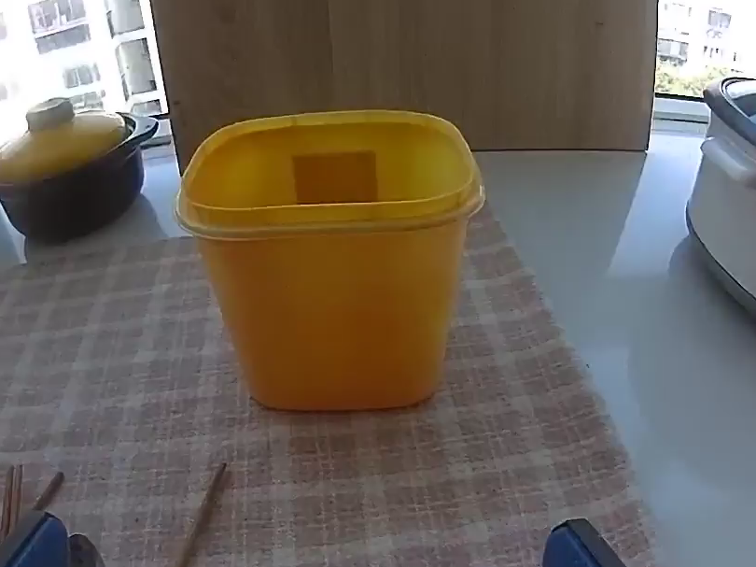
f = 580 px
Any idea how wide the yellow plastic tub is, in mm? Roughly is fine. Answer: 119 mm
How long is the yellow plastic tub please, in mm? Roughly is fine. Answer: Around 173 mm long.
How far does the camera sit from the yellow plastic tub, in mm? Roughly is fine. Answer: The depth is 235 mm.
